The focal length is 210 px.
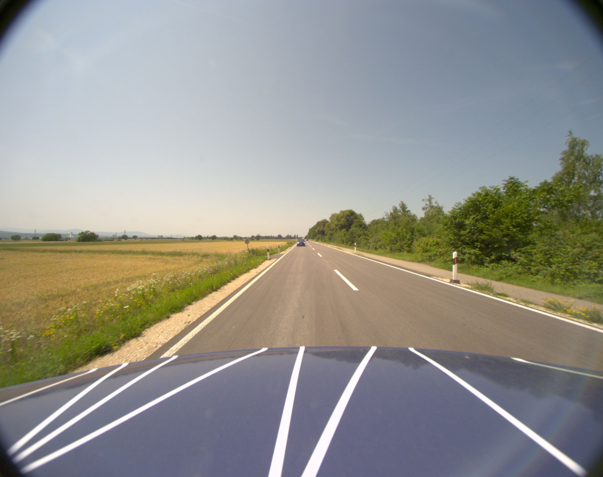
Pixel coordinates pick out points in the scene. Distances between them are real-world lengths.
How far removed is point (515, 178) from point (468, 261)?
5.17 metres

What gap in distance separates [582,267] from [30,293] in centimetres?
1999

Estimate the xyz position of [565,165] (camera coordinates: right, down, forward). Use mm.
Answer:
(32879, -9426, 26518)

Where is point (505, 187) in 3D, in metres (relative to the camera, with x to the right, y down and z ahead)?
(11.53, -3.03, 12.04)

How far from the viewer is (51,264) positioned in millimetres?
15247

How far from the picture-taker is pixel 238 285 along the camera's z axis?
27.0ft

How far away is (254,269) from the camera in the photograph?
1200cm

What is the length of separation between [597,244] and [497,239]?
2.91 m

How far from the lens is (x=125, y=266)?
13.8 metres

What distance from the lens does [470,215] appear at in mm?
12021

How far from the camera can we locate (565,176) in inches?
1016

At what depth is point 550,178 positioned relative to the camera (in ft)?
89.5

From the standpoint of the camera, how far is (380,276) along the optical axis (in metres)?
9.43

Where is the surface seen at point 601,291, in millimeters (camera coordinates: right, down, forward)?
(9165, 1537, 6507)

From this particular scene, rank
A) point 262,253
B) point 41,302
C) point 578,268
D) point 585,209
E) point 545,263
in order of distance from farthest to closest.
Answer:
point 585,209 > point 262,253 > point 545,263 > point 578,268 > point 41,302

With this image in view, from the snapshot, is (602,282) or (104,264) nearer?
(602,282)

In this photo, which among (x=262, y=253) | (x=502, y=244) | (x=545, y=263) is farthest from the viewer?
(x=262, y=253)

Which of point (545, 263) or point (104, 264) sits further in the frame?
point (104, 264)

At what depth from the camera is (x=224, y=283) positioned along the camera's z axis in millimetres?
7938

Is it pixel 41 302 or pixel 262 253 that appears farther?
pixel 262 253

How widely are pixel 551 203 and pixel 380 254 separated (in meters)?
13.8

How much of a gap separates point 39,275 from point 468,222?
24291mm

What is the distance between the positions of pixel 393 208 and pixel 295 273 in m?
69.3
